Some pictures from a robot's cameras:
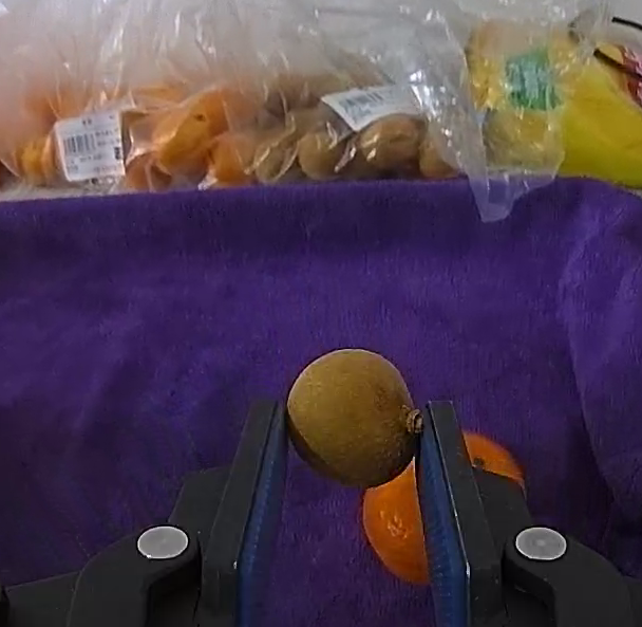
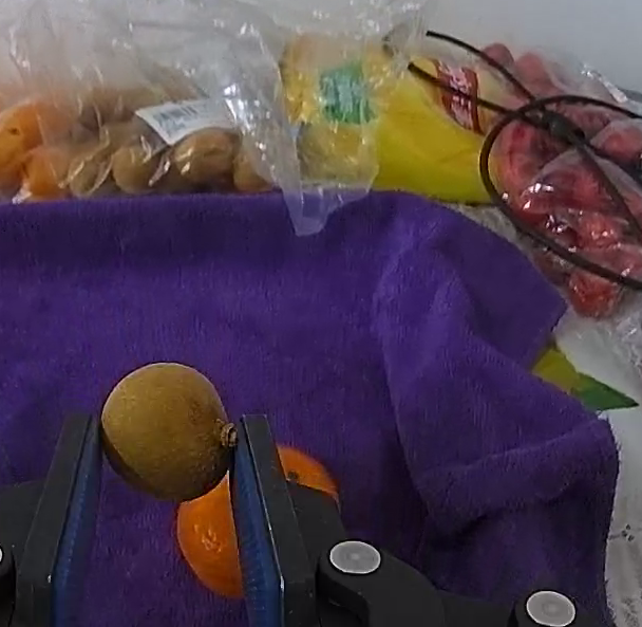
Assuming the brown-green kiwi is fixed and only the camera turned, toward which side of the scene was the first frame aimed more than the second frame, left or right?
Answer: left
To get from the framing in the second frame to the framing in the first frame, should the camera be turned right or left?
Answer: left
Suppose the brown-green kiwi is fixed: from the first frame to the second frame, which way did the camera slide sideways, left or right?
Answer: right
